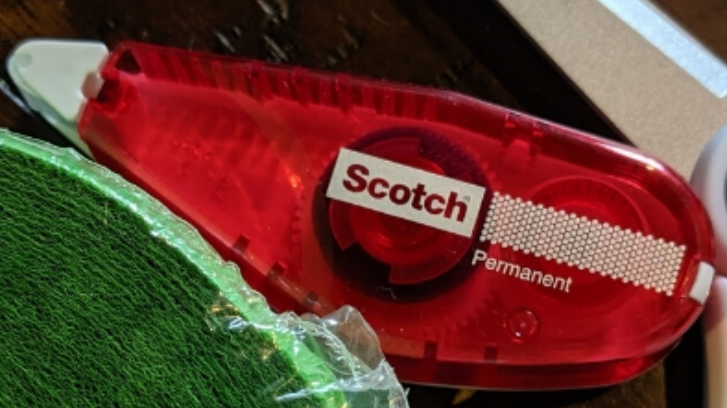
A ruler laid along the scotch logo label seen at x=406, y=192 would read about 2 centimetres.
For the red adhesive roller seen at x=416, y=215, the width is 4 centimetres.
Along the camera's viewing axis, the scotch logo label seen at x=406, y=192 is 20 centimetres out.
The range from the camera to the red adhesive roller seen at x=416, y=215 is 20 centimetres.
